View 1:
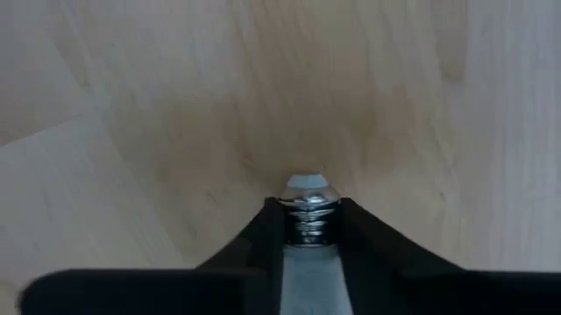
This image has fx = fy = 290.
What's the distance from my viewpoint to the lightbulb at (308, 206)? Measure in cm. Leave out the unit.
9.8
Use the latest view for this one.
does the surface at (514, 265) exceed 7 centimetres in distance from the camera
yes
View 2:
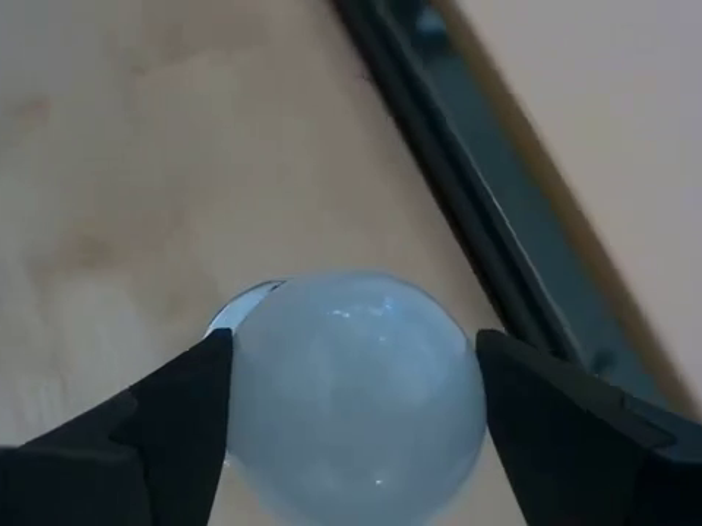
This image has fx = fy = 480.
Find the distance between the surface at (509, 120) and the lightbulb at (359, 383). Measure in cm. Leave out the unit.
21.4
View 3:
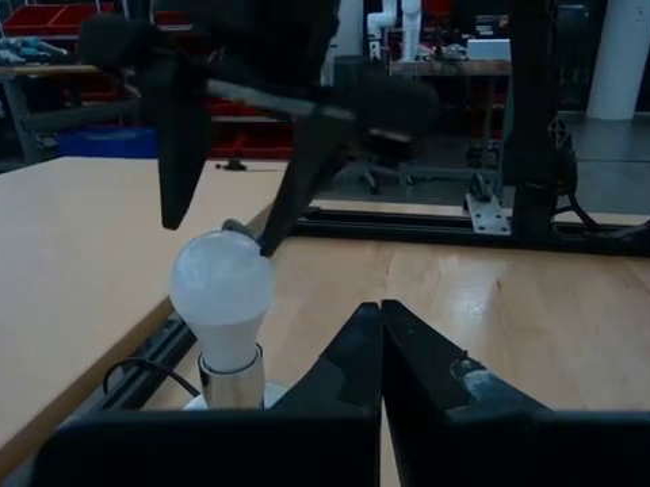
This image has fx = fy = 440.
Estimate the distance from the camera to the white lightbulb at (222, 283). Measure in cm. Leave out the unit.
25.7
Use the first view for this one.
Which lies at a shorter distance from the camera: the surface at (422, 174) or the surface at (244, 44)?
surface at (244, 44)
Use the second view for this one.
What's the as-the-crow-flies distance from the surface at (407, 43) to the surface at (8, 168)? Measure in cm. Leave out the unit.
21.2
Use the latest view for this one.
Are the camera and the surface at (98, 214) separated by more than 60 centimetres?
yes
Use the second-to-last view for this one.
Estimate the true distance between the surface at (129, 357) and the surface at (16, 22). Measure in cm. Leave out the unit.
18.9
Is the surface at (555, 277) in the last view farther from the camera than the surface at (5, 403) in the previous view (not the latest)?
yes
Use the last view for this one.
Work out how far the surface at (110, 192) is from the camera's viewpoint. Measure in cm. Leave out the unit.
90.9
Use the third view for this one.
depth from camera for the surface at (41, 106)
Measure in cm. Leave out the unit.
331.6
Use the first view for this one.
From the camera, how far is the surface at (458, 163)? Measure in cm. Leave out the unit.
11.8
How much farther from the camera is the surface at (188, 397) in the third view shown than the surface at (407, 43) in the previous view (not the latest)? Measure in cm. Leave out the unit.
10.8
